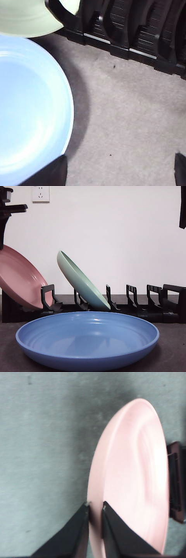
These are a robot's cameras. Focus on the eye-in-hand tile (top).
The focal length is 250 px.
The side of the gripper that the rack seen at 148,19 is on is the right.
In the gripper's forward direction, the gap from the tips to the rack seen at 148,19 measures 21.5 centimetres.
